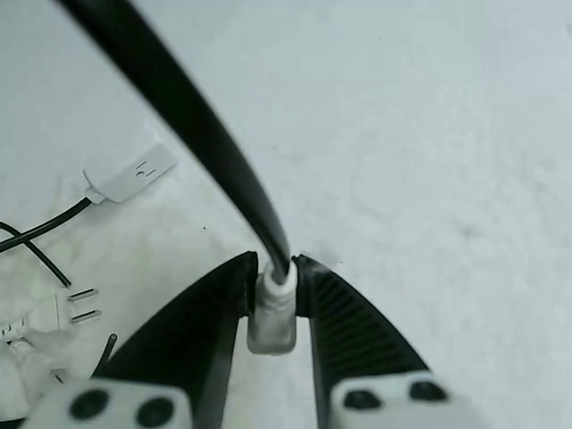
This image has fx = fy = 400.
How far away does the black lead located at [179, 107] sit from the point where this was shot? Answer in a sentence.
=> I'd estimate 6.0 cm.
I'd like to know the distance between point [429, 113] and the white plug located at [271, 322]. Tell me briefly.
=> Just about 17.3 cm.
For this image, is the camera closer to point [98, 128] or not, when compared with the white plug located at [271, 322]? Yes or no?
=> no
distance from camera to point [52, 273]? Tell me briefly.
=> Somewhere near 24.3 cm.
